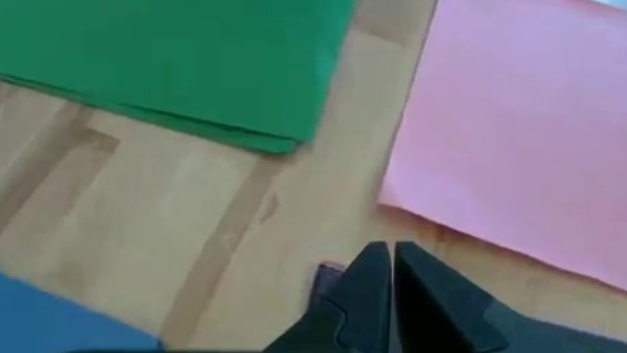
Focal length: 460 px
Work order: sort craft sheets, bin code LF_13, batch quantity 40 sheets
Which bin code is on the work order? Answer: The bin code on the work order is LF_13.
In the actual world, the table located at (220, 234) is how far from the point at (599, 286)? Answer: Somewhere around 201 mm.
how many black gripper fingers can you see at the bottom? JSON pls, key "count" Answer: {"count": 2}
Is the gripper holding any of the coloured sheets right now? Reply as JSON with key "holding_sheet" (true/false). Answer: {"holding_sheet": false}
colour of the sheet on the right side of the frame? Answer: Pink
